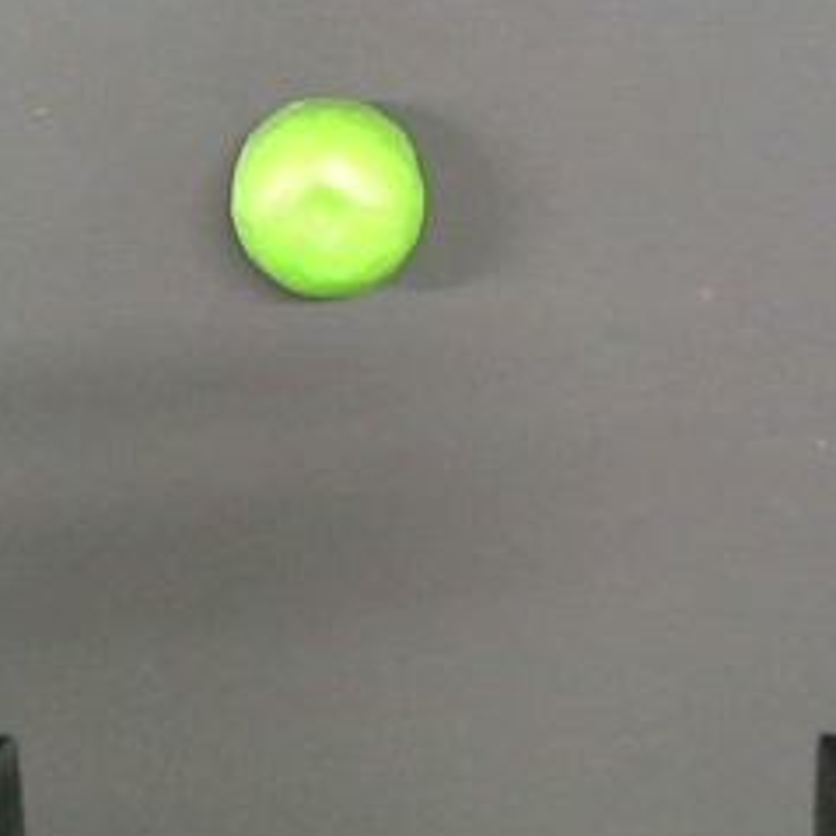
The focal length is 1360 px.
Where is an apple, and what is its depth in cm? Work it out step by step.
Position in the image: (330, 197)
Edge pixels: (328, 99), (328, 299)
Size in the image = 299 - 99 = 200 px
Physical size ≈ 7.6 cm
Distance from the camera = focal length * physical size / size in the image = 1360 * 7.6 / 200 = 51.7 cm
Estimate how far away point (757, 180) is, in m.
0.573
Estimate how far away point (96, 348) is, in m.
0.594
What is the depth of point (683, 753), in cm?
64.7
